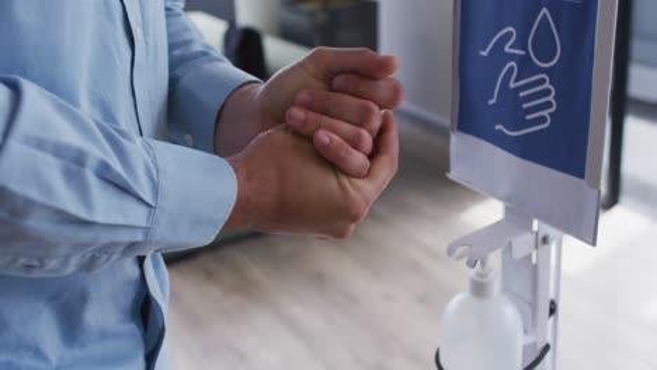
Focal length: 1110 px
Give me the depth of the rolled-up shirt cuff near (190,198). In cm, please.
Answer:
105.0
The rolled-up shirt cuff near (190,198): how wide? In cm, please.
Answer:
7.2
